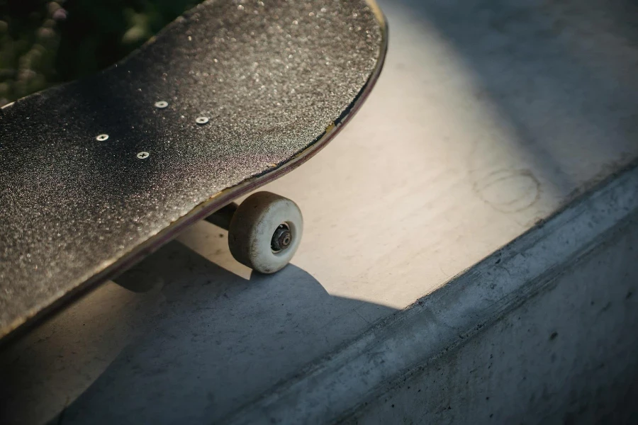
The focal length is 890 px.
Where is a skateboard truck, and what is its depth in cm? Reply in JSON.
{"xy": [261, 230], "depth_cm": 59.0}
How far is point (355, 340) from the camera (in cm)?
57.4
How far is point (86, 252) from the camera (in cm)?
52.6
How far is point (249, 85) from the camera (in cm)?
68.2
